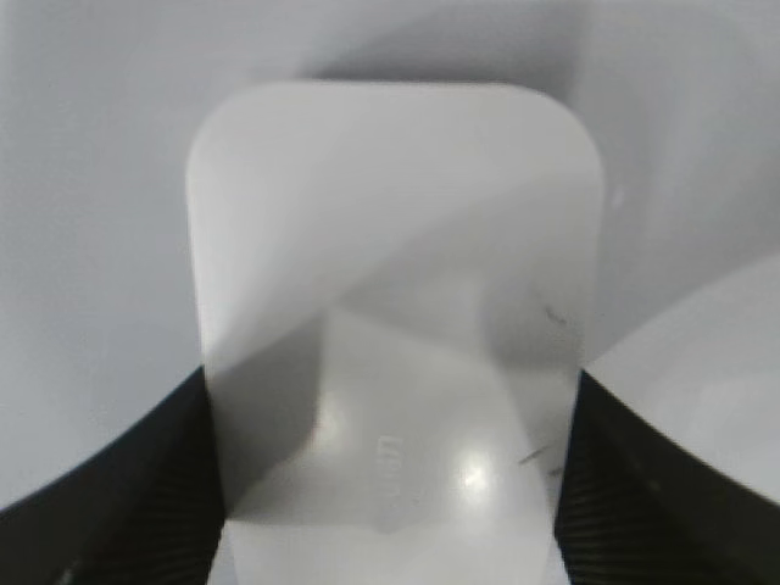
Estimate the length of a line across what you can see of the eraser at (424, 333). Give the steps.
Real size: about 5.9 cm
Edge pixels: (201, 333), (581, 333)
Size in pixels = 581 - 201 = 380 px
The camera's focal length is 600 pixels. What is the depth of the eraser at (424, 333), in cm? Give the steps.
Depth = focal length * real size / size in pixels = 600 * 5.9 / 380 = 9.3 cm
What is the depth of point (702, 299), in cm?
12.1
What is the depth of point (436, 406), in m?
0.10
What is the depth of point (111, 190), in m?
0.11
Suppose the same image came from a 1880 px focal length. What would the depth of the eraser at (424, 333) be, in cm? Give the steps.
Depth = focal length * real size / size in pixels = 1880 * 5.9 / 380 = 29.2 cm
